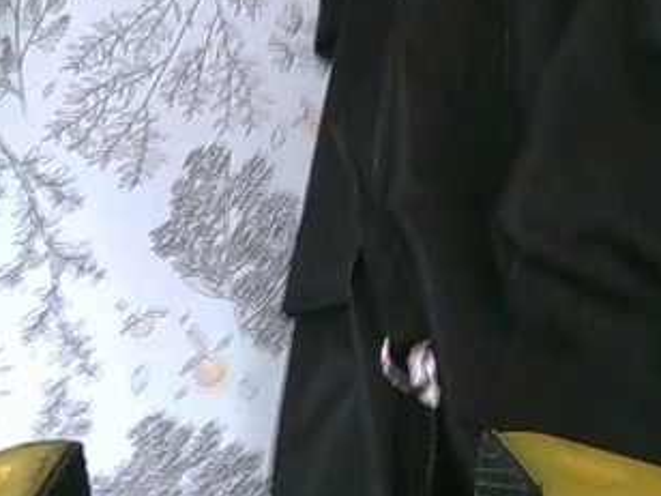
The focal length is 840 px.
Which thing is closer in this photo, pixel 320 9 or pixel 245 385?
pixel 245 385

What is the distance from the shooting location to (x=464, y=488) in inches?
6.63

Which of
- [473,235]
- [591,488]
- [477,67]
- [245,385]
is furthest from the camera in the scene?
[245,385]

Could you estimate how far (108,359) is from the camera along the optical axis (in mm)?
266

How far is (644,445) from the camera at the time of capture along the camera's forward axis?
0.598 feet

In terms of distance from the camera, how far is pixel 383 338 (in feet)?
0.571

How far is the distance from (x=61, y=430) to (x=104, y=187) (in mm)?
80

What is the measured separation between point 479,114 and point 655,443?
8.0 cm

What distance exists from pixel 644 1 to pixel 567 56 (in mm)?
38

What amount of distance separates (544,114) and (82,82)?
0.173 m

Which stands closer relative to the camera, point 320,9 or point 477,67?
point 477,67

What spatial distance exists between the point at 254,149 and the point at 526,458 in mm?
227

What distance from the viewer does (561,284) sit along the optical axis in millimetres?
179

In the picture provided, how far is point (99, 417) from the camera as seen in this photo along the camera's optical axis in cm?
26.1

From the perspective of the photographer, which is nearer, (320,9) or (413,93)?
(413,93)

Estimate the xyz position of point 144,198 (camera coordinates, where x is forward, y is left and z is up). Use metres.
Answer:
(0.285, 0.064, 0.017)

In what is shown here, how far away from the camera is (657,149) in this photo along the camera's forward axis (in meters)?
0.198

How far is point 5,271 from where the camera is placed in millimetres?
266

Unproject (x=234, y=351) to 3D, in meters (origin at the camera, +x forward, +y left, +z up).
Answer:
(0.278, 0.032, -0.033)

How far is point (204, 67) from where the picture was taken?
0.307m

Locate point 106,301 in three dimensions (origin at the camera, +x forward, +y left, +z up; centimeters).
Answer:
(27.1, 7.3, -1.7)

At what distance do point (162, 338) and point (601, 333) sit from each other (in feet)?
0.472

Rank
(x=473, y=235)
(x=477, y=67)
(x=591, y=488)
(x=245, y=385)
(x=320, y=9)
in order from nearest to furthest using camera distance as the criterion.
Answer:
(x=591, y=488)
(x=473, y=235)
(x=477, y=67)
(x=245, y=385)
(x=320, y=9)
